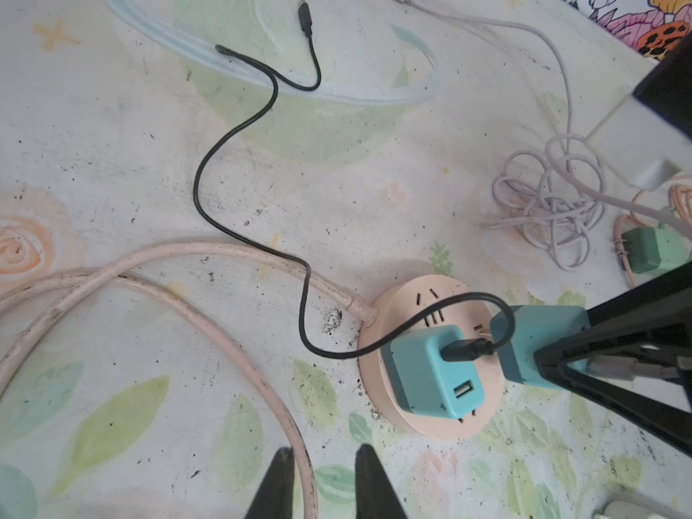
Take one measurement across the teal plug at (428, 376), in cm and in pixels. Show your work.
Real span ≈ 4.6 cm
Opposite edges: (393, 389), (472, 362)
Span in the image = √((472 - 393)² + (389 - 362)²) = 83 px
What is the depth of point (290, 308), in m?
0.22
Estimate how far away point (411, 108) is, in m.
0.30
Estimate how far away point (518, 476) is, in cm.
25.1
